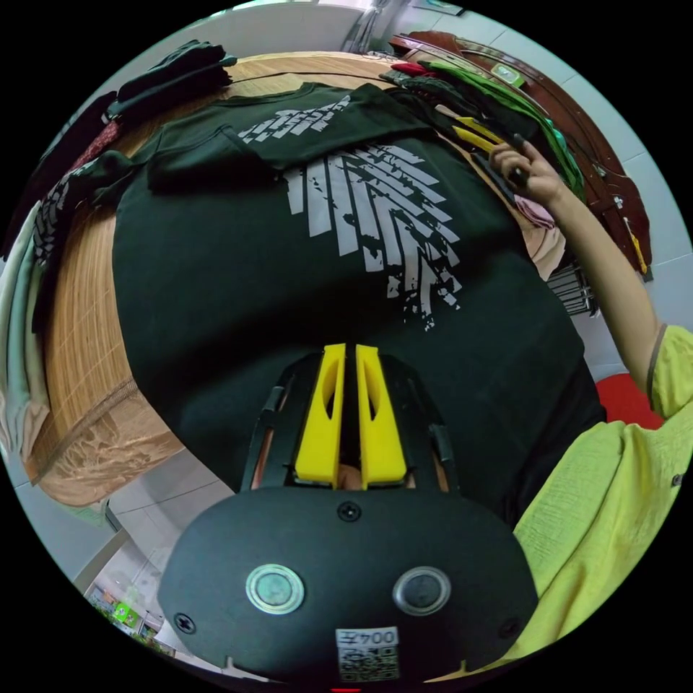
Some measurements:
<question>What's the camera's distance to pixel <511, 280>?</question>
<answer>Maybe 0.243 m.</answer>
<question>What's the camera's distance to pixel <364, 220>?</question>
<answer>Maybe 0.195 m.</answer>
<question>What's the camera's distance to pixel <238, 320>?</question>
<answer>Maybe 0.157 m.</answer>
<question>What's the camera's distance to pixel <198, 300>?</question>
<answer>Maybe 0.148 m.</answer>
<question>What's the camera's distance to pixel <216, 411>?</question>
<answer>Maybe 0.152 m.</answer>
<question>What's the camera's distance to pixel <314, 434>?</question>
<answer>Maybe 0.072 m.</answer>
